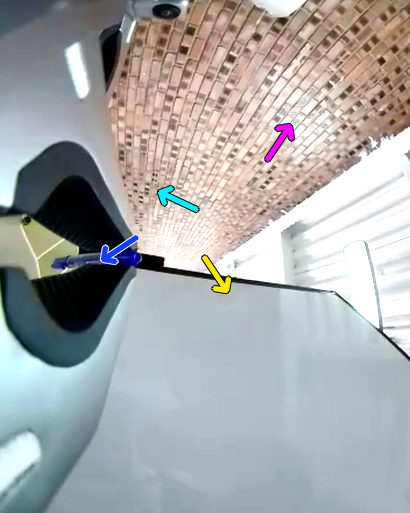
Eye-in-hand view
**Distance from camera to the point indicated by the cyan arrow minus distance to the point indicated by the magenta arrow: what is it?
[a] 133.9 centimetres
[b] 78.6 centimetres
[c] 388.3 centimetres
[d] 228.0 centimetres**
b

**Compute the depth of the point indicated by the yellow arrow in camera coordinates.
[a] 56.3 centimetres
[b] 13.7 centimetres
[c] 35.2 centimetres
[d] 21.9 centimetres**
c

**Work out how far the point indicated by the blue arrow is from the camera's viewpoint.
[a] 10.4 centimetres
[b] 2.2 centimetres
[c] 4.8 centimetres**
a

